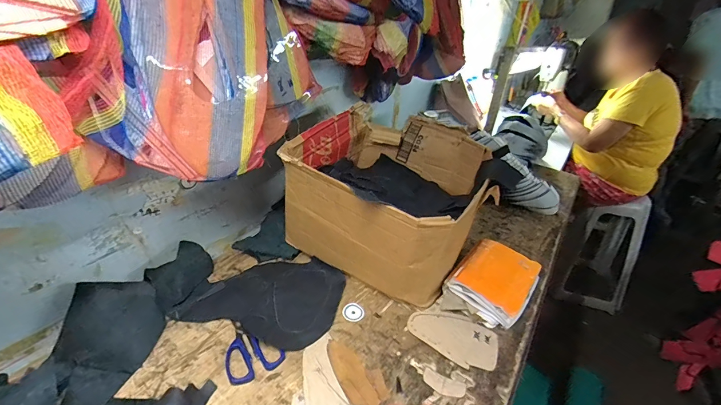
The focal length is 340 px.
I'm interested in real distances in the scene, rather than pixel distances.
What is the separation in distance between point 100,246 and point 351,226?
41.8 cm

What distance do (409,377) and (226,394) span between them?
0.275 m

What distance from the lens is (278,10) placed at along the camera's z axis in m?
0.564

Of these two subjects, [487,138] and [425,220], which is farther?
[487,138]

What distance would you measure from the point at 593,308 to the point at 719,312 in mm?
499

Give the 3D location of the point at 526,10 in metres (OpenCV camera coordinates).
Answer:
(0.962, -1.111, 1.967)

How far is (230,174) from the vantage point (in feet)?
1.712

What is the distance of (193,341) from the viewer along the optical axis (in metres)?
0.568

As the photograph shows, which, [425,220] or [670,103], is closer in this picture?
[425,220]

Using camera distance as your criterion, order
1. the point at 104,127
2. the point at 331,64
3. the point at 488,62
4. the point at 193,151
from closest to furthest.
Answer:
the point at 104,127 → the point at 193,151 → the point at 331,64 → the point at 488,62

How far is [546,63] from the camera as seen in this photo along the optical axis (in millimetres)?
1567

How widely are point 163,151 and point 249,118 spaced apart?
13.0 centimetres

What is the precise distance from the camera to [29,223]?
1.559ft

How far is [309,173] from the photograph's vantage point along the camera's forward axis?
60.3cm

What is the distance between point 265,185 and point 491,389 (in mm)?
627

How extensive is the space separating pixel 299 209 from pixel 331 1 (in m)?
0.378

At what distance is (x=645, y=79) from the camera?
1.196 m

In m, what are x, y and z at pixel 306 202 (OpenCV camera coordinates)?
(-0.103, 0.001, 0.656)

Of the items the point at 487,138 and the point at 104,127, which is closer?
the point at 104,127

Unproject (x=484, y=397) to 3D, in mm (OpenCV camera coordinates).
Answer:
(189, 296, 516)

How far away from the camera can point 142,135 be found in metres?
0.430

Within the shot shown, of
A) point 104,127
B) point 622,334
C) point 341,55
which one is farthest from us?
point 622,334

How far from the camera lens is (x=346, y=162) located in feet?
2.981
